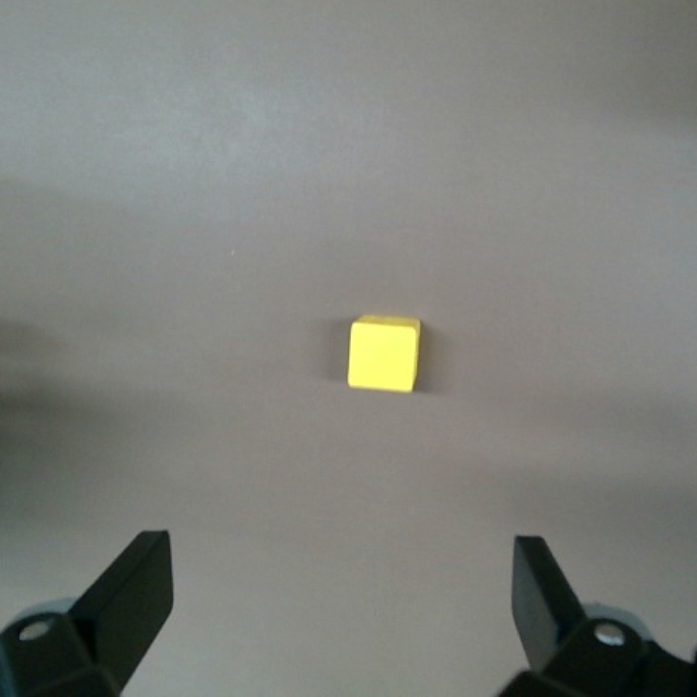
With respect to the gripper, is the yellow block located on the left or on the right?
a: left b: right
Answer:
b
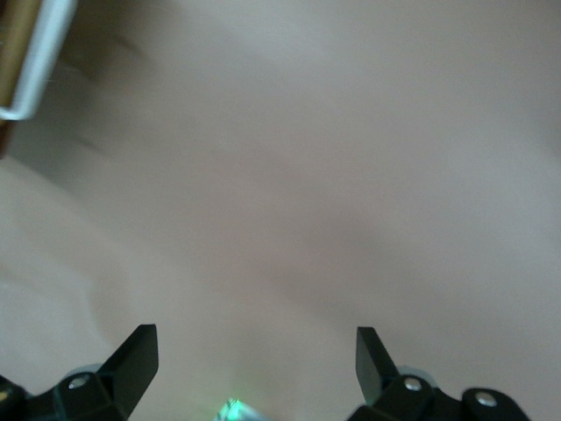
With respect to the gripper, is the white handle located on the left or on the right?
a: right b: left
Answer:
b
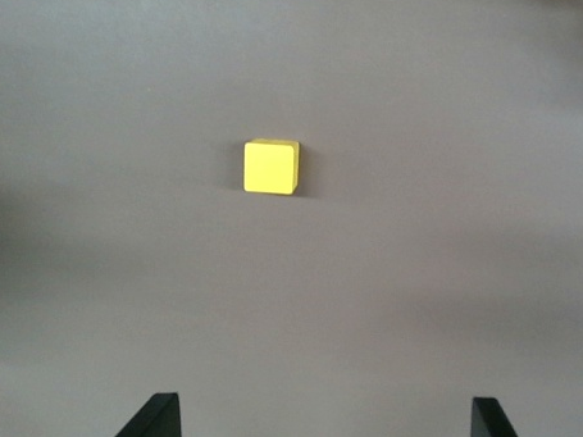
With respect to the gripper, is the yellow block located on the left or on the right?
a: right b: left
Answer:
b
